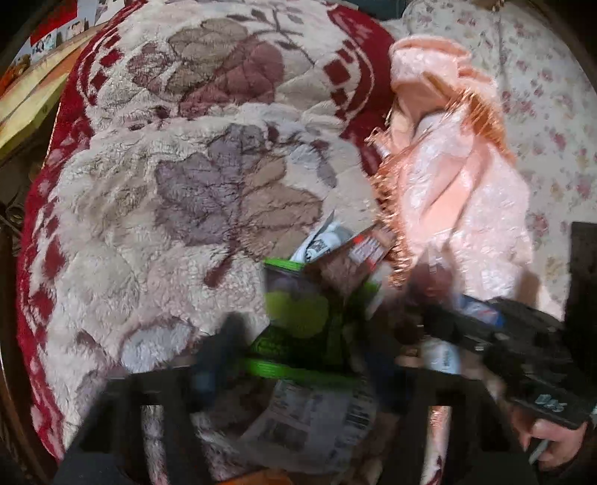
Q: The printed packet seen at <316, 413> and the surface at <430, 168>: which of them is farther from the lens? Answer in JSON.
A: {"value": "surface at <430, 168>"}
Q: Which is closer: the surface at <124, 341>, the plush floral blanket seen at <168, 186>? Answer in JSON.
A: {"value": "surface at <124, 341>"}
Q: When you look at this photo, can you tell me which of the two, the surface at <177, 198> or the surface at <199, 106>, is positioned farther away from the camera that took it? Answer in JSON.
A: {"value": "surface at <199, 106>"}
Q: What depth would a depth sensor at the camera report for the surface at <326, 415> (cm)? Round it. Answer in JSON.
A: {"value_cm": 9}
Q: Could you estimate how far the surface at <125, 257> is from the camera (cm)? Round it. Answer in JSON.
A: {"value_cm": 11}
